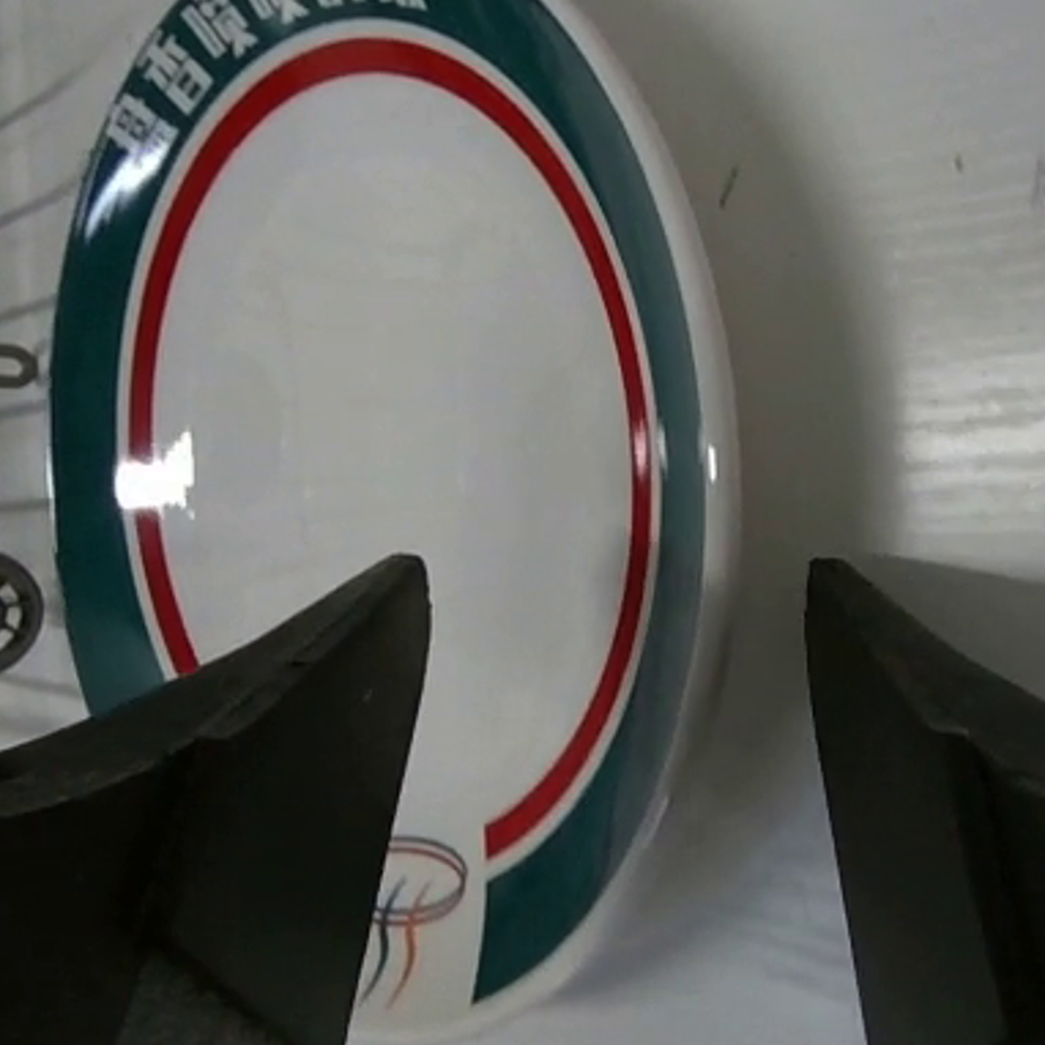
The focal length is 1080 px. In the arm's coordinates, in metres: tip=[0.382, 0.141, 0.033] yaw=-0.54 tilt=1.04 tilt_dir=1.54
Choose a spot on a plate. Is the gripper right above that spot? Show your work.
Plate: at (392, 305)
Spot straight below the gripper: (648, 578)
Error right in the image ≈ -0.066 m
Error up in the image ≈ 0.044 m
Image right, in the arm's axes = (cos(yaw), sin(yaw)) = (cos(-0.54), sin(-0.54)) = (0.858, -0.514)
Image up, in the arm's axes = (-sin(yaw), cos(yaw)) = (0.514, 0.858)
Move = error right × image right + error up × image up = -0.066 × (0.858, -0.514) + 0.044 × (0.514, 0.858) = (-0.034, 0.072) m
Goal = tip + move = (0.382, 0.141) + (-0.034, 0.072) = (0.348, 0.213) m
Distance to move = √((-0.034)² + 0.072²) = 0.080 m
Lined up (within 0.02 m)? 0.080 ≥ 0.02, so no
